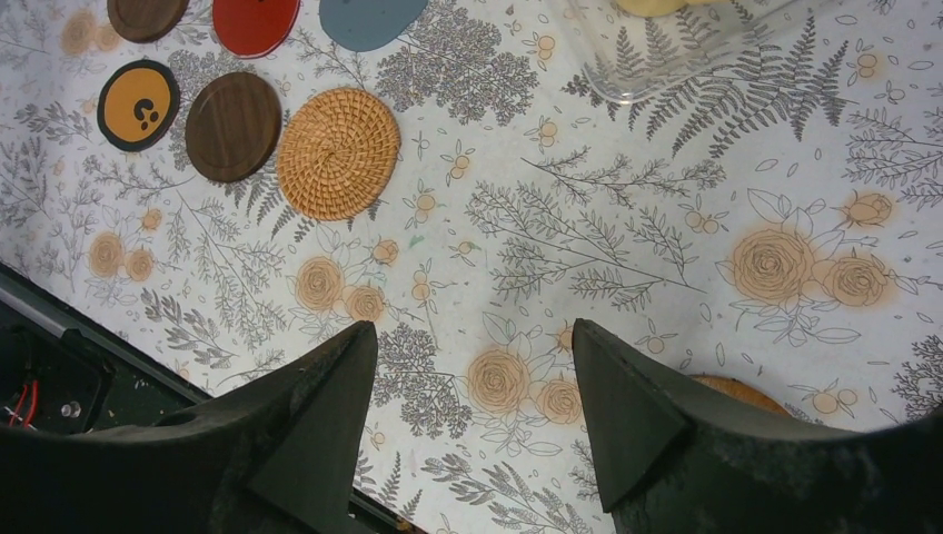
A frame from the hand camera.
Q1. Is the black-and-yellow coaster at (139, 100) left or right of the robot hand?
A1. left

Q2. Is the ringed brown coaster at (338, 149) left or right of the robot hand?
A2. left

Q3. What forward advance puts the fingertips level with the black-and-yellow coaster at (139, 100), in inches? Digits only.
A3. 11.7

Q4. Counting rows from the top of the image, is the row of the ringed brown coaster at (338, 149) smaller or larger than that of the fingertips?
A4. smaller

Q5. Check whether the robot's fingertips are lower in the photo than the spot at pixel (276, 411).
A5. no

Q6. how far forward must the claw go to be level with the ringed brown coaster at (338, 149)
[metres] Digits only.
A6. 0.208

